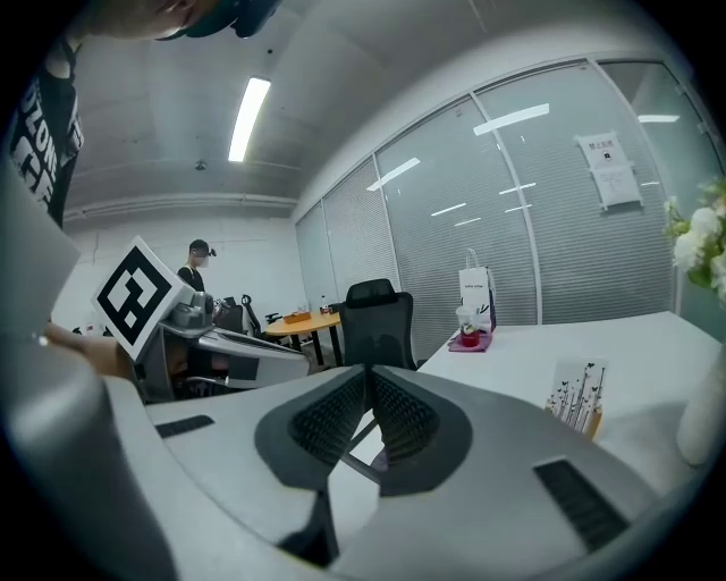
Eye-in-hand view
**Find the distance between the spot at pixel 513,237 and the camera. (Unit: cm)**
I'd say 90.6 cm.

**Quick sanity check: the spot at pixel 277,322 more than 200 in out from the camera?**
nope

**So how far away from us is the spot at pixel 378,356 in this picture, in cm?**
The spot at pixel 378,356 sits about 104.4 cm away.

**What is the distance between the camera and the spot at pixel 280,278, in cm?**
Looks like 316.5 cm.

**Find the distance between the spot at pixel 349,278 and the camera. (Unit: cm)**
Its depth is about 224.3 cm.

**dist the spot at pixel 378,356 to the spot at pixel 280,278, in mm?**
I'd say 2827 mm.

